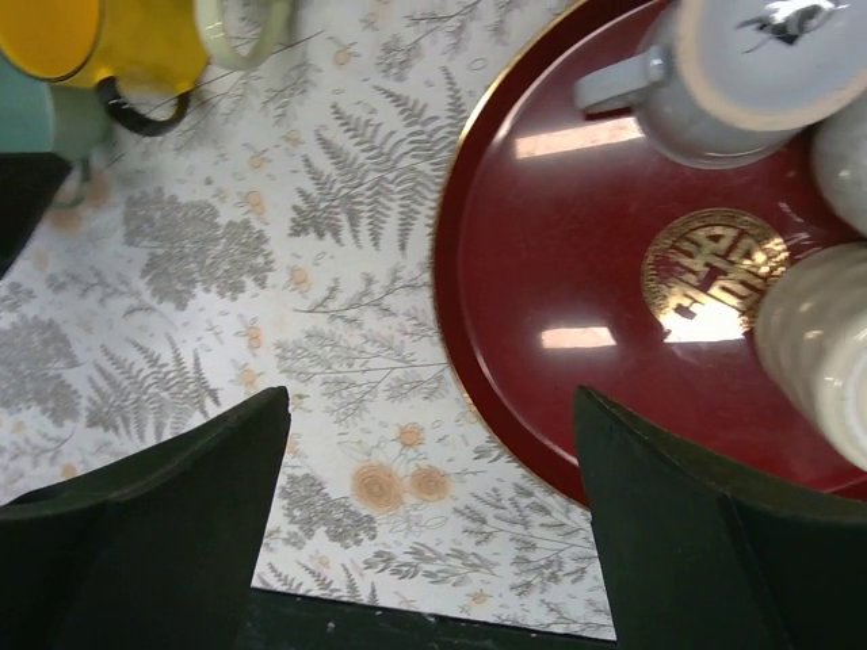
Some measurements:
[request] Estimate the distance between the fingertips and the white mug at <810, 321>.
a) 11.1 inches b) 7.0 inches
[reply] b
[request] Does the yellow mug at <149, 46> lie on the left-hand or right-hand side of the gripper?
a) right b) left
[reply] b
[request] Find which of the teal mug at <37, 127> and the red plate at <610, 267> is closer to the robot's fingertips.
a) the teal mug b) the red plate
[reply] b
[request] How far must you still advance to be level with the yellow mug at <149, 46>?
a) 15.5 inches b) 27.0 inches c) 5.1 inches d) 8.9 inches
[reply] d
